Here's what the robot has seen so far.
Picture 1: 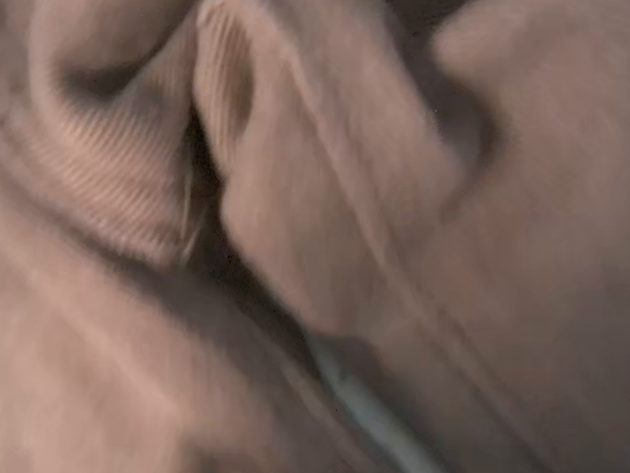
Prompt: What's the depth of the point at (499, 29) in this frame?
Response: 9.2 cm.

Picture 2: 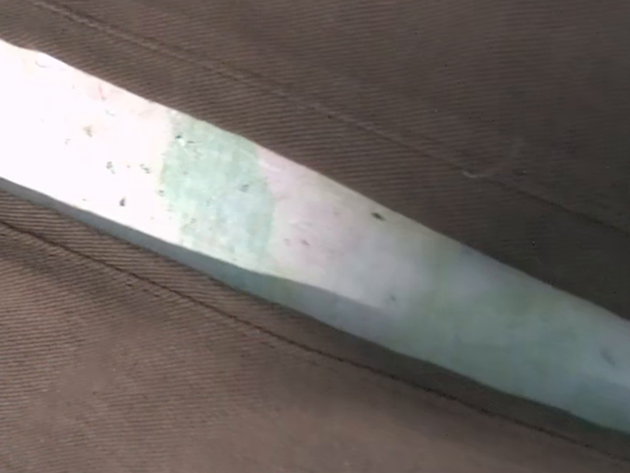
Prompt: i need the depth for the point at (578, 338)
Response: 15.8 cm.

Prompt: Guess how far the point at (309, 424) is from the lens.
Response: 16.0 cm.

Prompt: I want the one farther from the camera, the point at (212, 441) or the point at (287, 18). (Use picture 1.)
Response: The point at (212, 441).

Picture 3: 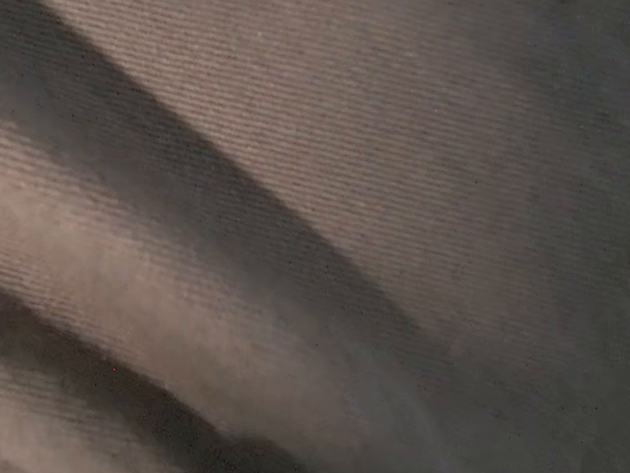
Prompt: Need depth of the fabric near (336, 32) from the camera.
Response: 10.6 cm.

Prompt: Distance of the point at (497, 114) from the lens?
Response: 11.6 cm.

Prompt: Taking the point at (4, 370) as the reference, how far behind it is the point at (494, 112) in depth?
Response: 2.7 cm.

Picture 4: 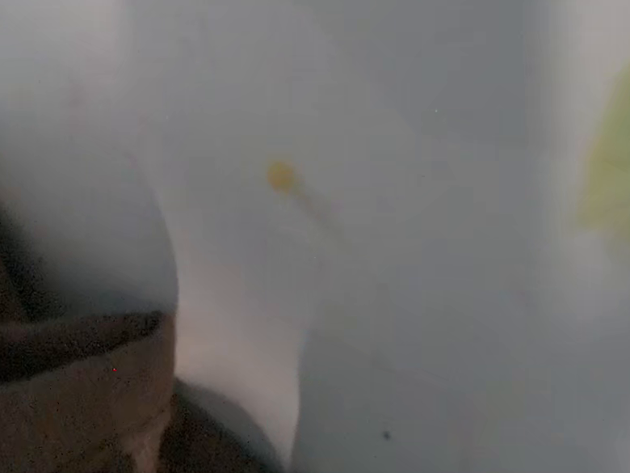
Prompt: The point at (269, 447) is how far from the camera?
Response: 9.8 cm.

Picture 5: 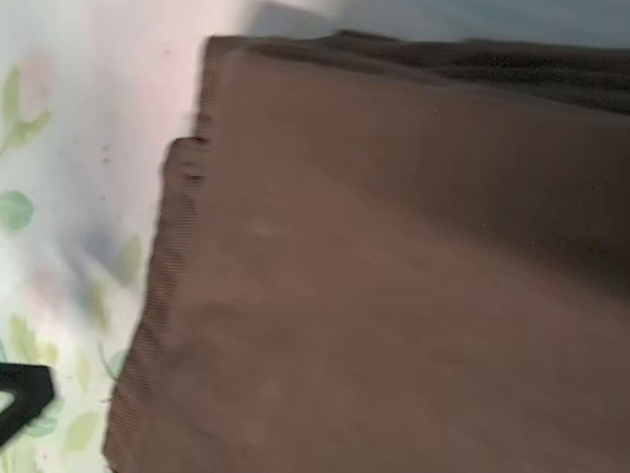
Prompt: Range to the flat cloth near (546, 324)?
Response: 15.9 cm.

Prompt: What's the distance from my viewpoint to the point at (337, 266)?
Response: 18.1 cm.

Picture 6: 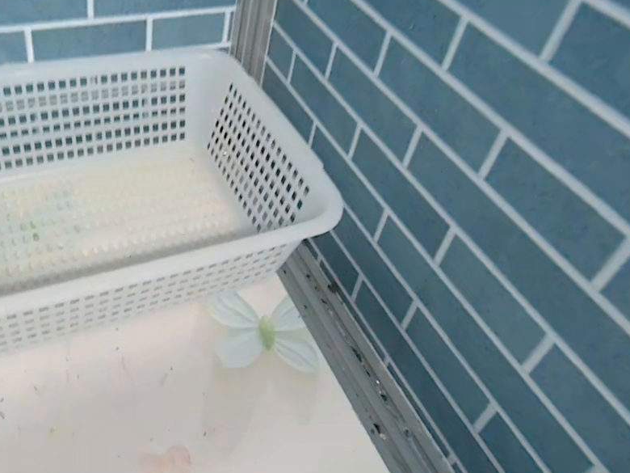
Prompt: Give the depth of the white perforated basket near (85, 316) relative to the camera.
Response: 38.8 cm.

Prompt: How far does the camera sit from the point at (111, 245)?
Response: 49.1 cm.

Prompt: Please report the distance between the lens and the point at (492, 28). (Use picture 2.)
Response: 15.1 cm.

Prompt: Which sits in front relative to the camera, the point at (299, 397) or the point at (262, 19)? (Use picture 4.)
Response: The point at (262, 19).

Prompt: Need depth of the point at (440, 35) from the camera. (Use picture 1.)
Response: 9.4 cm.

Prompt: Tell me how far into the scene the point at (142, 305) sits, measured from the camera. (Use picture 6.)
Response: 42.2 cm.

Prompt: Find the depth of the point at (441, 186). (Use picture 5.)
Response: 16.8 cm.

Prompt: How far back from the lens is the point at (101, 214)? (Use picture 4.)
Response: 9.3 cm.

